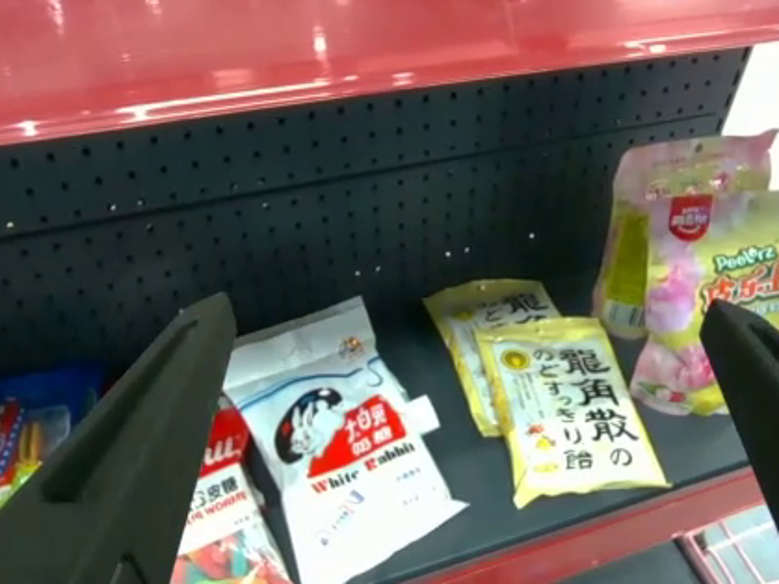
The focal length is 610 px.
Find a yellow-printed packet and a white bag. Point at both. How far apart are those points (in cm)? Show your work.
Yellow-printed packet: pixel (577, 410), depth ≈ 54.4 cm
White bag: pixel (346, 456), depth ≈ 49.2 cm
Gap across the image ≈ 20.1 cm
Depth gap = 54.4 − 49.2 = 5.2 cm
Straight-line distance = √(gap across the image² + depth gap²) = √(20.1² + 5.2²) = 20.8 cm
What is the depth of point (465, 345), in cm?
60.4
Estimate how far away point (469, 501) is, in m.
0.506
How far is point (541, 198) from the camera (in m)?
0.640
